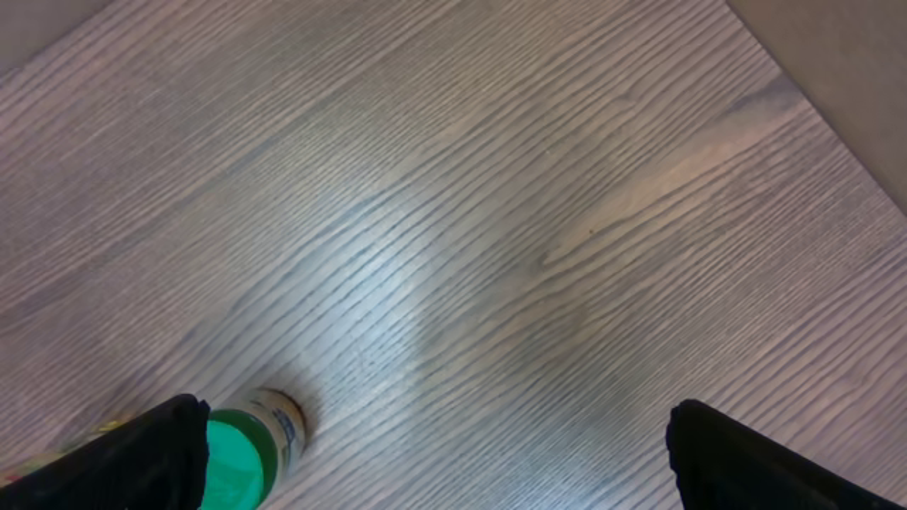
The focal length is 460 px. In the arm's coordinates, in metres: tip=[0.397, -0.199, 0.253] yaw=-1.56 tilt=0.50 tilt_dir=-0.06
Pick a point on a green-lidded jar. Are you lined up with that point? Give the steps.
Green-lidded jar: pixel (257, 429)
Where the gripper would land: (437, 322)
Error right in the image ≈ -0.109 m
Error up in the image ≈ -0.059 m
Image right, in the arm's axes = (cos(yaw), sin(yaw)) = (cos(-1.56), sin(-1.56)) = (0.011, -1.000)
Image up, in the arm's axes = (-sin(yaw), cos(yaw)) = (1.000, 0.011)
Move = error right × image right + error up × image up = -0.109 × (0.011, -1.000) + (-0.059) × (1.000, 0.011) = (-0.060, 0.108) m
New position = tip + move = (0.397, -0.199) + (-0.060, 0.108) = (0.337, -0.091) m
Length of the move = √((-0.060)² + 0.108²) = 0.124 m
Lined up (within 0.02 m)? 0.124 ≥ 0.02, so no
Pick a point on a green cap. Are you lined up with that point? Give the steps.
Green cap: pixel (234, 483)
Where the gripper would land: (437, 322)
Error right in the image ≈ -0.117 m
Error up in the image ≈ -0.086 m
Image right, in the arm's axes = (cos(yaw), sin(yaw)) = (cos(-1.56), sin(-1.56)) = (0.011, -1.000)
Image up, in the arm's axes = (-sin(yaw), cos(yaw)) = (1.000, 0.011)
Move = error right × image right + error up × image up = -0.117 × (0.011, -1.000) + (-0.086) × (1.000, 0.011) = (-0.087, 0.116) m
New position = tip + move = (0.397, -0.199) + (-0.087, 0.116) = (0.310, -0.083) m
Length of the move = √((-0.087)² + 0.116²) = 0.145 m
Lined up (within 0.02 m)? 0.145 ≥ 0.02, so no
